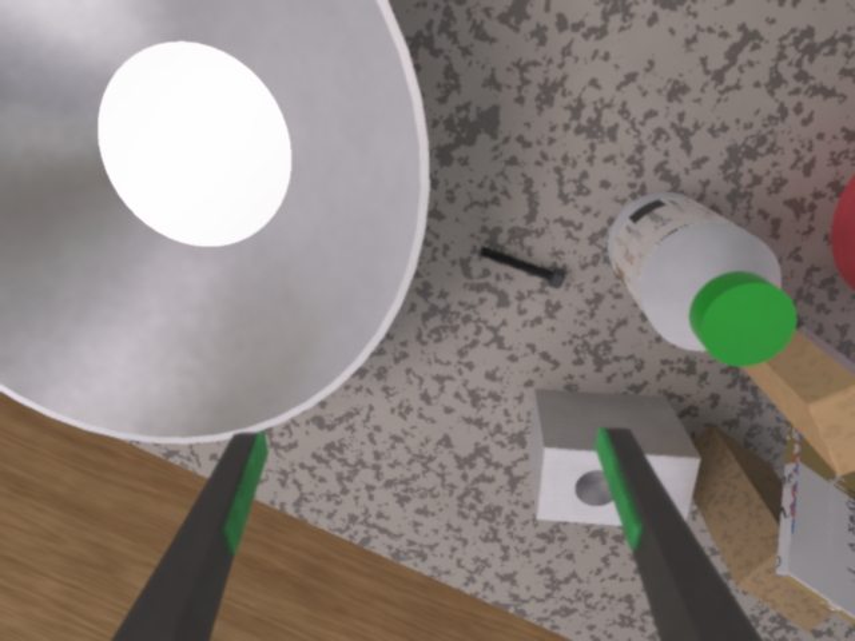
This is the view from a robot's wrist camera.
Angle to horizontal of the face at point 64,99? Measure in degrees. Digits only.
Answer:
41
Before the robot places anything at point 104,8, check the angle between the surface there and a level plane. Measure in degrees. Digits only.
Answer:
42
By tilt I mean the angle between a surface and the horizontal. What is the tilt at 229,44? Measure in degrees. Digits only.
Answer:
41
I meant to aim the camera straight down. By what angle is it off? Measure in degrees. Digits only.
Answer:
22
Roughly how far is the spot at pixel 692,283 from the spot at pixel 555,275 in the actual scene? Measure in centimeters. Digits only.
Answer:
9.5
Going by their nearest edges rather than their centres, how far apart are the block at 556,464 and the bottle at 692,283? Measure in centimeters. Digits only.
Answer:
6.2
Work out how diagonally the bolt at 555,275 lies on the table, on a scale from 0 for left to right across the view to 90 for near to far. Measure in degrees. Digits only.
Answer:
19
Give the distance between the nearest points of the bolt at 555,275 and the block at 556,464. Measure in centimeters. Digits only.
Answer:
6.1
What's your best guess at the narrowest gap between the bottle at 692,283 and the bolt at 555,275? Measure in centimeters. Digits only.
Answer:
2.3
